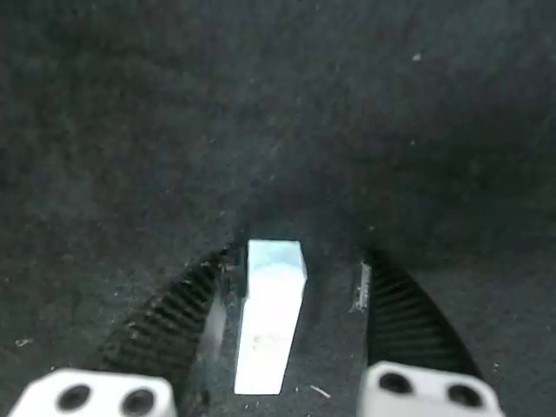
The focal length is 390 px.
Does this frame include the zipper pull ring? Nope
Tell me the distance from the viewpoint to the white block. About 123 mm from the camera.
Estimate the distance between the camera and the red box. I'd need a view that shows the red box, and this one doesn't.
